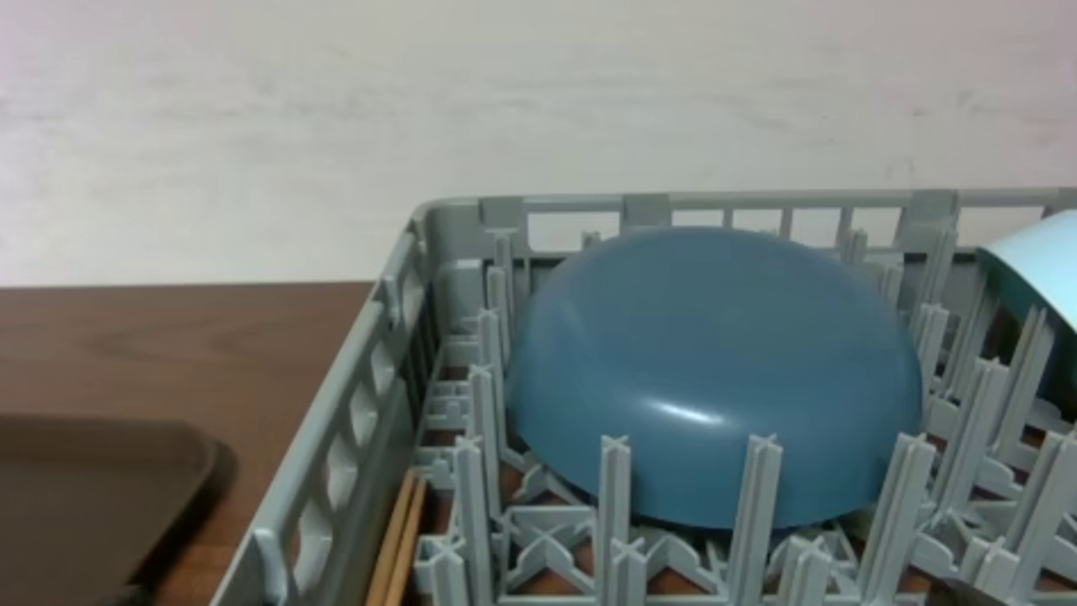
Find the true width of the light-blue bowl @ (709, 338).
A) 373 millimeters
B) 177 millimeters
B
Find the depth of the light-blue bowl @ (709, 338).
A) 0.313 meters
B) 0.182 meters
A
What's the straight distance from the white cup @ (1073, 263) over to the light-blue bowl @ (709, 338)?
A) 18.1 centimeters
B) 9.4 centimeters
A
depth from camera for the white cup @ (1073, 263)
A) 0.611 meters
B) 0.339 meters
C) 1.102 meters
B
